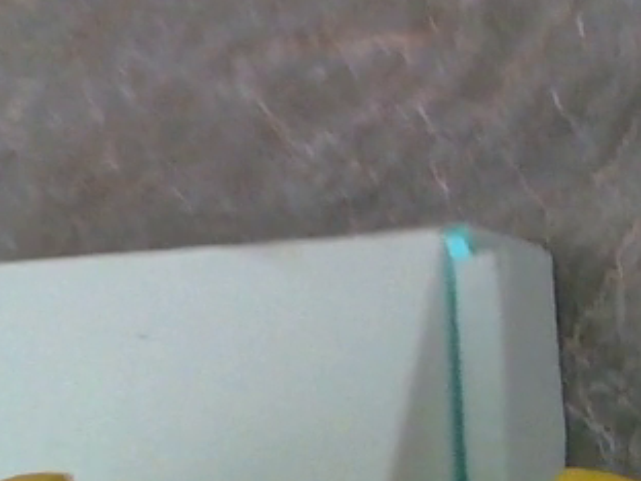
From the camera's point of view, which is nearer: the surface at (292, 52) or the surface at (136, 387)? the surface at (136, 387)
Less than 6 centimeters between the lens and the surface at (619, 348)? no
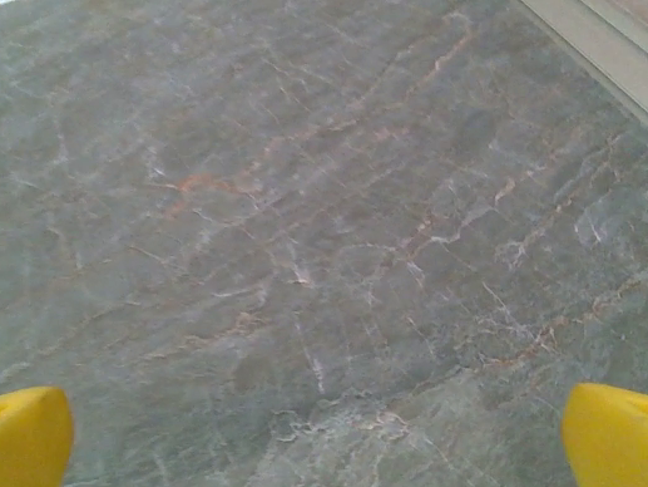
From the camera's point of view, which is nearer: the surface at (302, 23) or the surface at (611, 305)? the surface at (611, 305)
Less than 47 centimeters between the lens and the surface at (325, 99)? yes
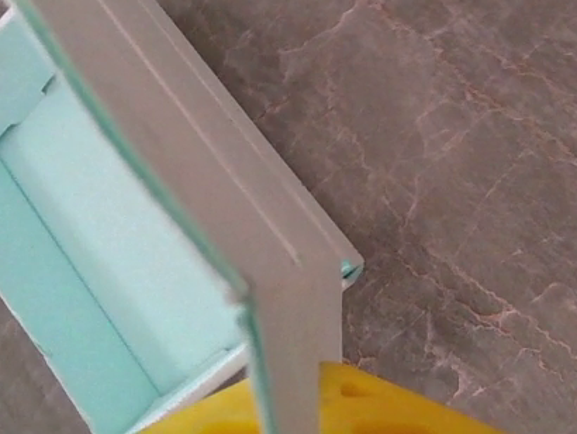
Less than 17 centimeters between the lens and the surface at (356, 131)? no
